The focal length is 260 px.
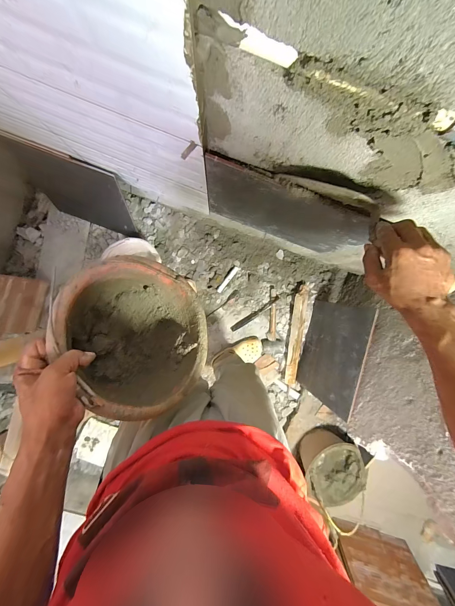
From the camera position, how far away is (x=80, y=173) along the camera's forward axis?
1.00 meters

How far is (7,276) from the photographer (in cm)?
107.5

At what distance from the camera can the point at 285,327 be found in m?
1.30

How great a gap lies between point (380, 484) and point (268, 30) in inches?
86.46

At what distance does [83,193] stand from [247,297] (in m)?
0.83

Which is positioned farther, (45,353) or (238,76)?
(45,353)

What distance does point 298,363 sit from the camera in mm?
1312

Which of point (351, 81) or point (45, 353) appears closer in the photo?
point (351, 81)

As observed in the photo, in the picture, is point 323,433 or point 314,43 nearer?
point 314,43

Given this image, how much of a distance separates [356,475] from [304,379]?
476mm

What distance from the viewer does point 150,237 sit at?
121.8 cm

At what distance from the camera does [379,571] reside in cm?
119.1

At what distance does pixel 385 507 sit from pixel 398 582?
0.46 meters

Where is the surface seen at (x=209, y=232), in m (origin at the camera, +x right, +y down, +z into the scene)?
(-0.086, -0.340, 1.260)

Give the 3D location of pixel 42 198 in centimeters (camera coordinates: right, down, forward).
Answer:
(-82.2, -46.5, 116.6)

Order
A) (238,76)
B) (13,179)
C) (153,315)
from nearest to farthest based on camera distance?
1. (238,76)
2. (153,315)
3. (13,179)

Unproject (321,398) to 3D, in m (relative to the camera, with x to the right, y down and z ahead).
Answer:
(0.388, 0.396, 1.086)

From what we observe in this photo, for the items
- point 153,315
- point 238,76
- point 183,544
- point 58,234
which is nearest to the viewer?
point 183,544

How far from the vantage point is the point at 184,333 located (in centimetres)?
51.2

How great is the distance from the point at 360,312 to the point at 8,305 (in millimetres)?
1424

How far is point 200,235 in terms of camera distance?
1.24 m

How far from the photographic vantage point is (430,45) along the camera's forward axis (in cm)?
19.1

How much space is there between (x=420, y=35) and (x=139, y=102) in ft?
1.10
